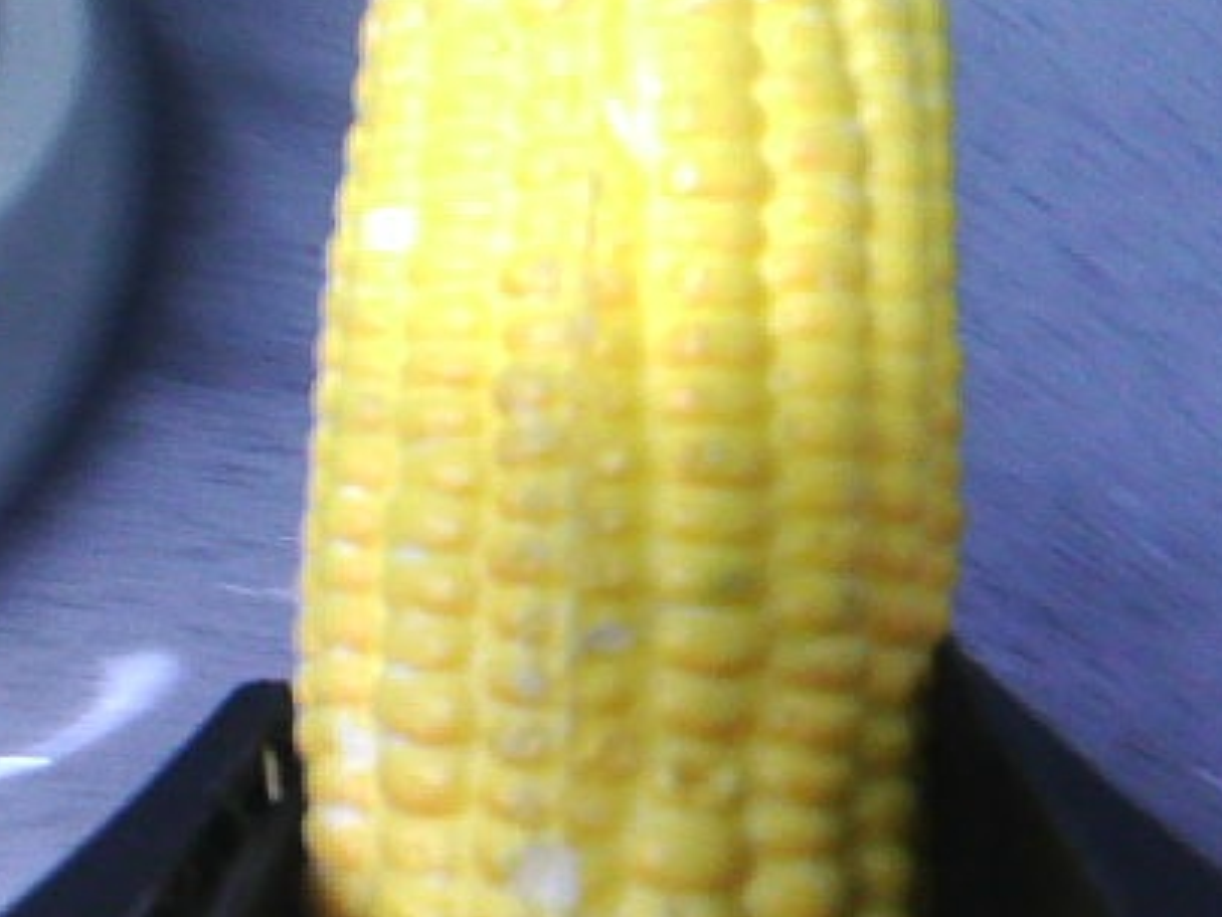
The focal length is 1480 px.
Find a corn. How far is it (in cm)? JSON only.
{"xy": [626, 610], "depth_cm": 9.4}
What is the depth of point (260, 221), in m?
0.343
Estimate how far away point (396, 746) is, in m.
0.094
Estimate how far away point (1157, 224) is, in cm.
33.2
